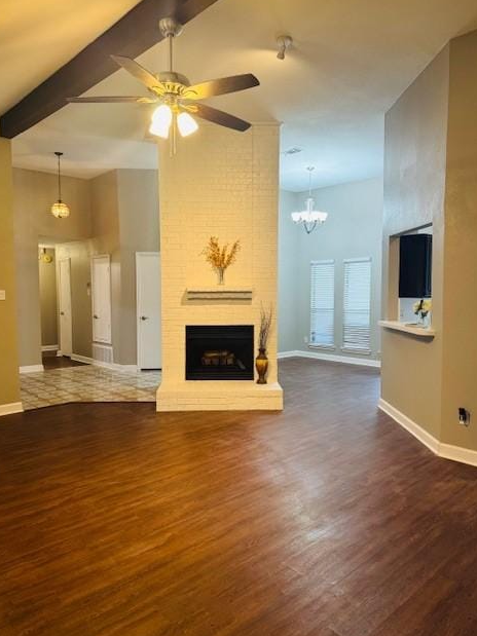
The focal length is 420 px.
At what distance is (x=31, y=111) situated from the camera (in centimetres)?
428

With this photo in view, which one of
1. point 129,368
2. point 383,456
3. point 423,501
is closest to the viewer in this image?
point 423,501

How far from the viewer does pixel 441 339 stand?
3.70 metres

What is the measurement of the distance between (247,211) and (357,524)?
12.7 ft

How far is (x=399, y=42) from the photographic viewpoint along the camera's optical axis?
11.7 ft

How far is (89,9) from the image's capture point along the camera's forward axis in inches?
114

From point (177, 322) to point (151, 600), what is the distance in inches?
145

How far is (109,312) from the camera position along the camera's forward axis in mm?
7783

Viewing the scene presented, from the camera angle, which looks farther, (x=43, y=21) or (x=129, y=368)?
(x=129, y=368)

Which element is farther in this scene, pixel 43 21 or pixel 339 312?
pixel 339 312

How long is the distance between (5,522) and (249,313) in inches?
138

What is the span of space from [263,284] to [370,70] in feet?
8.46

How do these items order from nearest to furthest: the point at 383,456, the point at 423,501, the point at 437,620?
the point at 437,620 < the point at 423,501 < the point at 383,456

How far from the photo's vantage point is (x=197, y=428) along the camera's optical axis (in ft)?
14.5

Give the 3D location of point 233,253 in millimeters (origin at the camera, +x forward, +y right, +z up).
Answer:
(5383, -60, 830)

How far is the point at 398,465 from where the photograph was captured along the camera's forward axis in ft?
11.5

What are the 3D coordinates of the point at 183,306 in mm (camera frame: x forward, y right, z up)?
(5401, -708, 146)

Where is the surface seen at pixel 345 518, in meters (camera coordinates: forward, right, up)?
(2.69, 0.68, -1.28)

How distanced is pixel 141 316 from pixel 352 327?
13.3ft

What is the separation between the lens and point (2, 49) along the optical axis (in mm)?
3269

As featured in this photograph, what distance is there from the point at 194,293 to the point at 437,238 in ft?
9.32

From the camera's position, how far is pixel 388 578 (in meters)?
2.12

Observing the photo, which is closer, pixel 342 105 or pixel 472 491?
pixel 472 491
